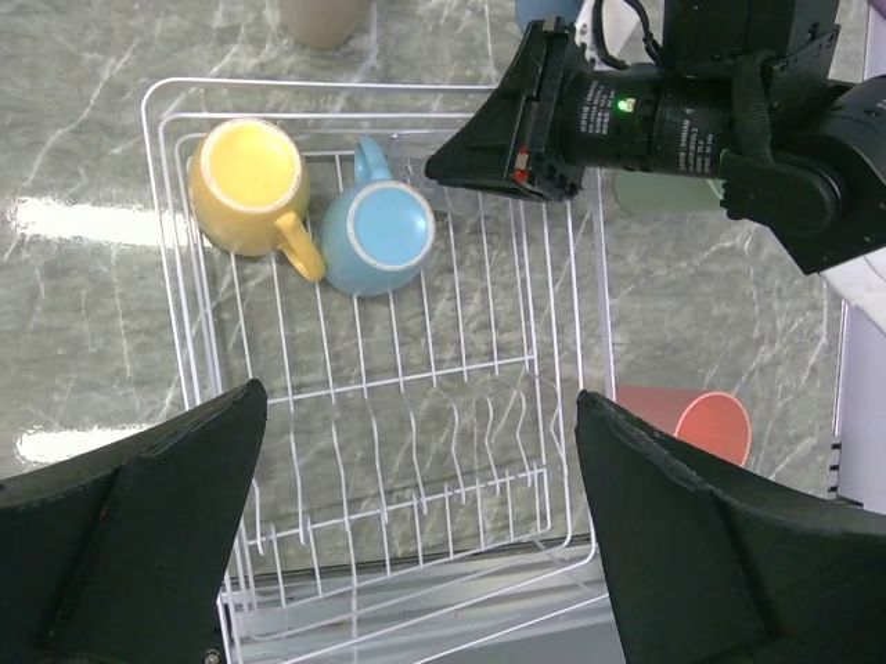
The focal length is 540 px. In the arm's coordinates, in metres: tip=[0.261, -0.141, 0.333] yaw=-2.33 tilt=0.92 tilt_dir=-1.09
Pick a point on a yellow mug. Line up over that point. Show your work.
Yellow mug: at (247, 173)
Spot straight below the gripper: (285, 345)
Offset right in the picture: about -0.036 m
Offset up in the picture: about 0.106 m
Picture right, in the arm's axes = (cos(yaw), sin(yaw)) = (cos(-2.33), sin(-2.33)) = (-0.688, -0.725)
Picture up, in the arm's axes = (-sin(yaw), cos(yaw)) = (0.725, -0.688)
Move = offset right * picture right + offset up * picture up = -0.036 * (-0.688, -0.725) + 0.106 * (0.725, -0.688) = (0.102, -0.047) m
New position = tip + move = (0.261, -0.141) + (0.102, -0.047) = (0.363, -0.188) m
Length of the move = sqrt(0.102^2 + (-0.047)^2) = 0.112 m
Lined up to begin with (within 0.02 m)? 0.112 >= 0.02, so no
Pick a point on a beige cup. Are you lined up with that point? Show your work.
Beige cup: at (321, 24)
Spot straight below the gripper: (285, 345)
Offset right in the picture: about 0.018 m
Offset up in the picture: about 0.239 m
Picture right, in the arm's axes = (cos(yaw), sin(yaw)) = (cos(-2.33), sin(-2.33)) = (-0.688, -0.725)
Picture up, in the arm's axes = (-sin(yaw), cos(yaw)) = (0.725, -0.688)
Move = offset right * picture right + offset up * picture up = 0.018 * (-0.688, -0.725) + 0.239 * (0.725, -0.688) = (0.161, -0.177) m
New position = tip + move = (0.261, -0.141) + (0.161, -0.177) = (0.422, -0.318) m
Length of the move = sqrt(0.161^2 + (-0.177)^2) = 0.239 m
Lined up (within 0.02 m)? 0.239 >= 0.02, so no
